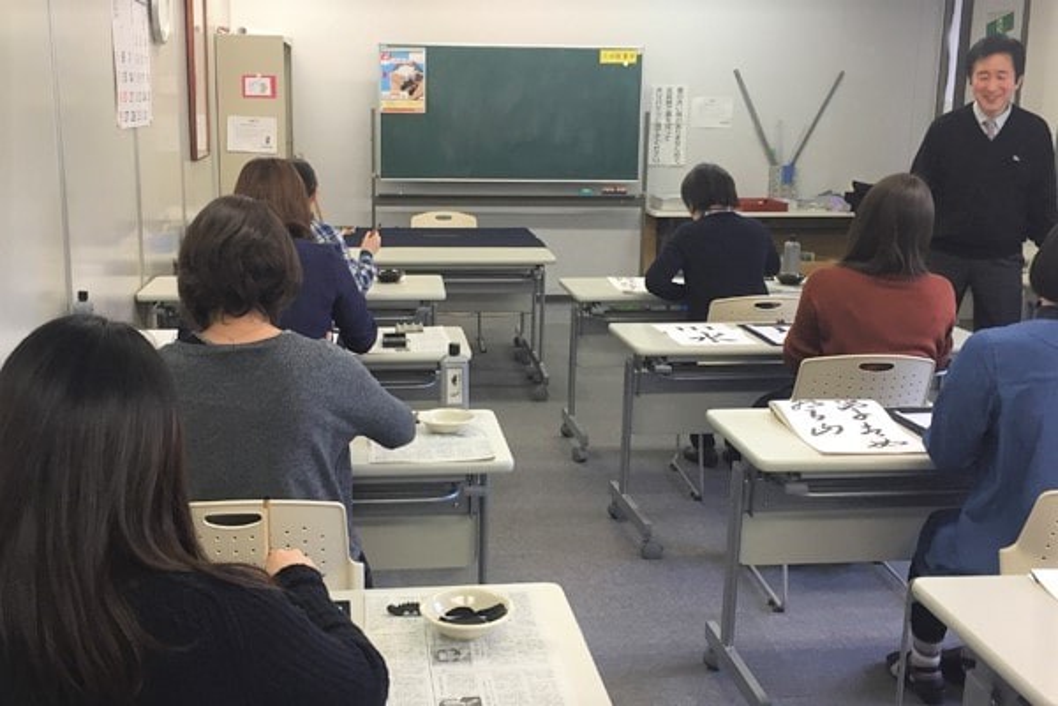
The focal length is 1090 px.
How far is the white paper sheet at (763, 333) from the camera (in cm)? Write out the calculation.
Endpoints: (742, 326), (789, 327)
Real span ≈ 16.8 cm
Apparent span = sqrt((789 - 742)^2 + (327 - 326)^2) = 47 px
Distance from the camera = focal length * real span / apparent span = 1090 * 16.8 / 47 = 389.6 cm
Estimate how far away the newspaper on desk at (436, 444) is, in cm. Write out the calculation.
Endpoints: (367, 450), (491, 442)
Real span ≈ 27.9 cm
Apparent span = sqrt((491 - 367)^2 + (450 - 442)^2) = 124 px
Distance from the camera = focal length * real span / apparent span = 1090 * 27.9 / 124 = 245.2 cm
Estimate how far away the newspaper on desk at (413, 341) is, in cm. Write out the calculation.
Endpoints: (377, 339), (449, 339)
Real span ≈ 23.9 cm
Apparent span = 449 - 377 = 72 px
Distance from the camera = focal length * real span / apparent span = 1090 * 23.9 / 72 = 361.8 cm
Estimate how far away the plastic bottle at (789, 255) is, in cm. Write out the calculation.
Endpoints: (791, 239), (790, 275)
Real span ≈ 17.5 cm
Apparent span = sqrt((791 - 790)^2 + (275 - 239)^2) = 36 px
Distance from the camera = focal length * real span / apparent span = 1090 * 17.5 / 36 = 529.9 cm
